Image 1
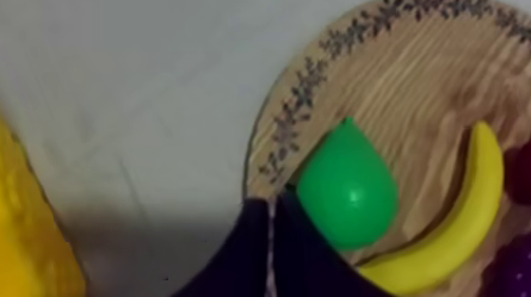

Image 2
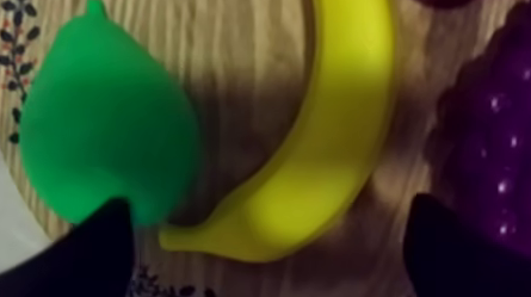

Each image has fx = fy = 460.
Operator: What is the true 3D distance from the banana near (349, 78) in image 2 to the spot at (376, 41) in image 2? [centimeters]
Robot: 1.7
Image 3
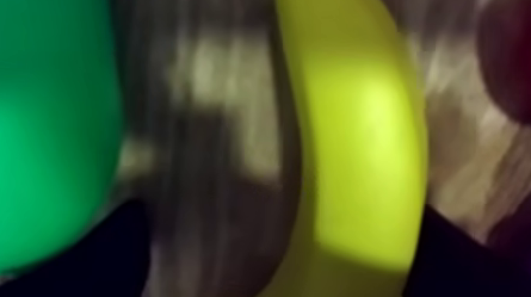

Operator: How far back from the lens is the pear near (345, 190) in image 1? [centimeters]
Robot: 28.3
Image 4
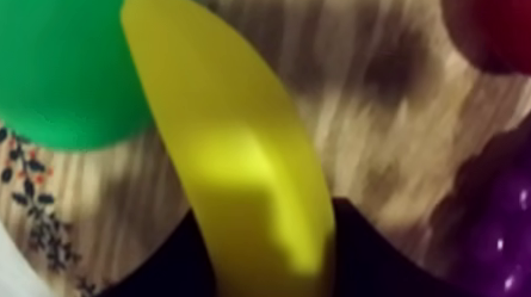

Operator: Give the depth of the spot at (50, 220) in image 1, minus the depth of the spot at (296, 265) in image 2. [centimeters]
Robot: 11.0
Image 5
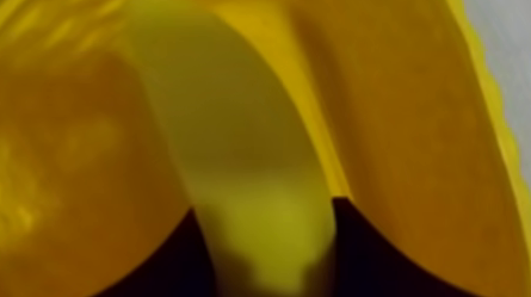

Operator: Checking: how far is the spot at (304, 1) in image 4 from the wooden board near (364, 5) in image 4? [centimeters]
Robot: 2.2
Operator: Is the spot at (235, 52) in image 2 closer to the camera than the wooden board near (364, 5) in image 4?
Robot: no
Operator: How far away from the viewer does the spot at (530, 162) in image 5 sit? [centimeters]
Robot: 24.6
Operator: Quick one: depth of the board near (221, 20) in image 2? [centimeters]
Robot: 19.2
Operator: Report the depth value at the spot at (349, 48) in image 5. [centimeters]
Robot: 21.5
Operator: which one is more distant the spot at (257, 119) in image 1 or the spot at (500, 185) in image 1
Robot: spot at (257, 119) in image 1
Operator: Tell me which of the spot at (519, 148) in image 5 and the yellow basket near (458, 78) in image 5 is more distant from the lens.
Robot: spot at (519, 148) in image 5
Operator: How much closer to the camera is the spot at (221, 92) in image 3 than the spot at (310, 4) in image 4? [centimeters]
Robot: 3.2
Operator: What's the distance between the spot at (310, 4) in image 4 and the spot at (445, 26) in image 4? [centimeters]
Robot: 5.3
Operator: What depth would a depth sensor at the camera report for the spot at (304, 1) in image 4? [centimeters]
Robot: 16.0
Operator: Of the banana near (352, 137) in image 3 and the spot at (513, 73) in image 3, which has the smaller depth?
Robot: banana near (352, 137) in image 3
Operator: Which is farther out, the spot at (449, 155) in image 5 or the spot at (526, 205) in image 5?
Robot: spot at (449, 155) in image 5
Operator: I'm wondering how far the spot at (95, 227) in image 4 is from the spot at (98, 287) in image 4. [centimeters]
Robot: 2.9
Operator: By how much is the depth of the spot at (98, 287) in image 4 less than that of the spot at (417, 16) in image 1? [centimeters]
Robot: 17.9
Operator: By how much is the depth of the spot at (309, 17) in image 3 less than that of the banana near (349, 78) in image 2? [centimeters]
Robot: 6.6
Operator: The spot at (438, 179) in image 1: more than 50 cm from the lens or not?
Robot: no
